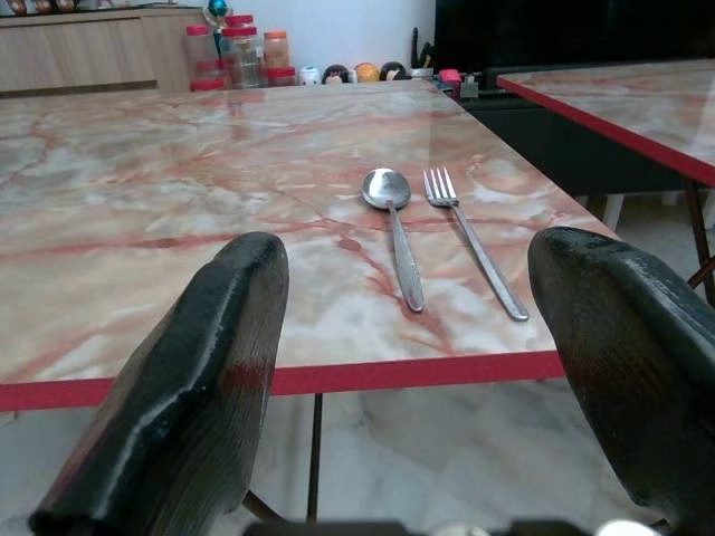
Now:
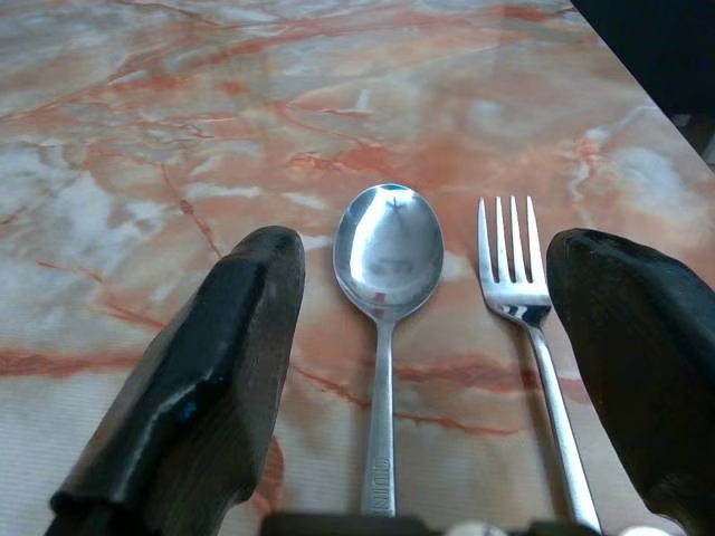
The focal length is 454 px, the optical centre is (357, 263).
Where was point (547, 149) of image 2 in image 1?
[454, 162]
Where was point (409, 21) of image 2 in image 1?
[371, 121]
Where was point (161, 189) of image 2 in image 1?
[262, 188]
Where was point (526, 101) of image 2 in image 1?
[442, 148]
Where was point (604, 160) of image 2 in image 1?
[482, 164]
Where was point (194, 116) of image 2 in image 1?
[263, 164]
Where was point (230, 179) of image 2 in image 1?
[297, 182]
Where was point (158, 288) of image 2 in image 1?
[282, 214]
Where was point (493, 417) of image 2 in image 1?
[438, 228]
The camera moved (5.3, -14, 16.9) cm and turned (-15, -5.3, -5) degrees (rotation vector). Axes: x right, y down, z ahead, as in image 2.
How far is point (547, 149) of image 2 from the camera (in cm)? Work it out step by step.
Same point in image 1: (454, 162)
Lens distortion: small
With the camera's turn undone = (454, 162) rotated by (15, 5.3, 5) degrees = (527, 34)
Disparity in y = 34 - 149 = -115 px
Pixels from centre = 34 - 263 = -229 px
Depth = (focal length · move down - pixels from centre · move ahead) / disparity = (454 · (-14) - (-229) · 16.9) / (-115) = (-6356 - (-3870.1)) / (-115) = -2485.9 / (-115) = 21.6 cm
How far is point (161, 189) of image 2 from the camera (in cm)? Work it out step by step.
Same point in image 1: (262, 188)
Lens distortion: small
With the camera's turn undone = (262, 188) rotated by (15, 5.3, 5) degrees = (312, 52)
Disparity in x = 312 - 161 = 151 px
Pixels from centre = 312 - 357 = -45 px
Depth = (focal length · move right - pixels from centre · move ahead) / disparity = (454 · 5.3 - (-45) · 16.9) / 151 = (2406.2 - (-760.5)) / 151 = 3166.7 / 151 = 21.0 cm
